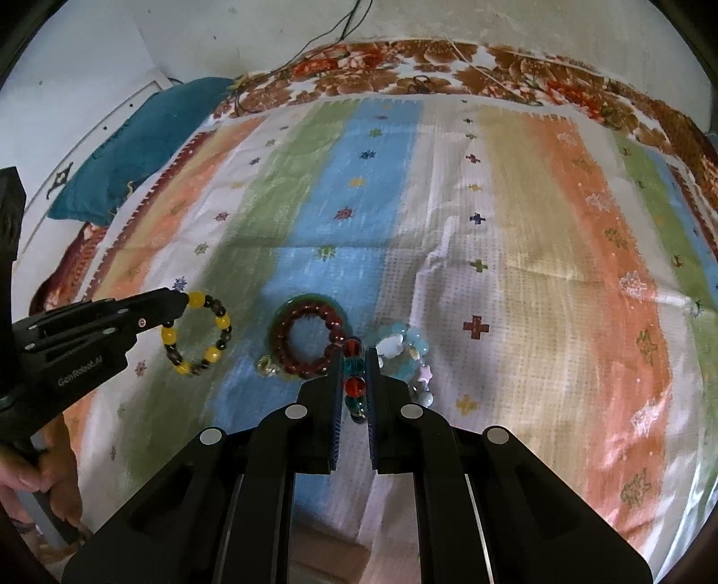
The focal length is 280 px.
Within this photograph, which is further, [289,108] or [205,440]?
[289,108]

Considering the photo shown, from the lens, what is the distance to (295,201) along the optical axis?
1.055 feet

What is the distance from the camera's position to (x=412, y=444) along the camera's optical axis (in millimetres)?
71

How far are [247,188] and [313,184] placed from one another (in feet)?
0.36

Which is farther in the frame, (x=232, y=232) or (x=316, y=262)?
(x=232, y=232)

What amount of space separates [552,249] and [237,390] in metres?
0.32

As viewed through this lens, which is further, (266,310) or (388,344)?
(266,310)

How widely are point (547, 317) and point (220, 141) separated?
677 millimetres

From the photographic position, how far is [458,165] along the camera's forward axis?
0.30 meters

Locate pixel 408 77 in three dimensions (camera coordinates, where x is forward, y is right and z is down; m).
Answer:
(0.480, 0.114, -0.490)

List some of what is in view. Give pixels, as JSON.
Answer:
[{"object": "teal cloth", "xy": [134, 143]}, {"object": "red-and-blue bead bracelet", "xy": [354, 383]}]

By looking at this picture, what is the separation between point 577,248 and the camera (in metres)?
0.21

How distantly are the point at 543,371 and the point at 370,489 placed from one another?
0.15m

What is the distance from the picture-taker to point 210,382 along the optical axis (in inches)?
8.59

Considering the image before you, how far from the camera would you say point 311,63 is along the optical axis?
1.948 ft

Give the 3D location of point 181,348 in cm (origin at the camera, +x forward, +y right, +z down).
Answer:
(24.1, -18.4, 5.7)

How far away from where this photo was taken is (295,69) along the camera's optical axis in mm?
603

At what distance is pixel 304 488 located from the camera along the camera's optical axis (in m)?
0.16
